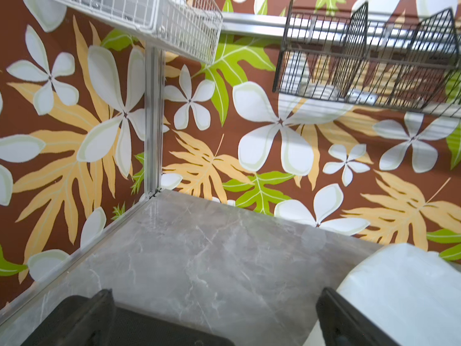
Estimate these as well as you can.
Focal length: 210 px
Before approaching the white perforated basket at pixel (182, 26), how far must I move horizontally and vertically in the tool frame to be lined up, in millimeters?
Move the gripper 44 mm to the left and 140 mm up.

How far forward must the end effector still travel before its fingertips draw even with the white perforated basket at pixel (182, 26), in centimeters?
28.3 cm more.

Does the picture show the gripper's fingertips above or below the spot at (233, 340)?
In the picture, the gripper's fingertips are above the spot at (233, 340).

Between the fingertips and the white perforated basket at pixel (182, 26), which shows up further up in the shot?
The white perforated basket at pixel (182, 26) is further up in the shot.

